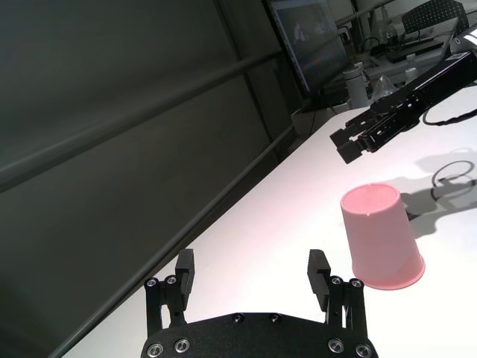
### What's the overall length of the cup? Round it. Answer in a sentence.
I make the cup about 4 inches.

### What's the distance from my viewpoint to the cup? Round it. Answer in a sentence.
The camera is 10 inches from the cup.

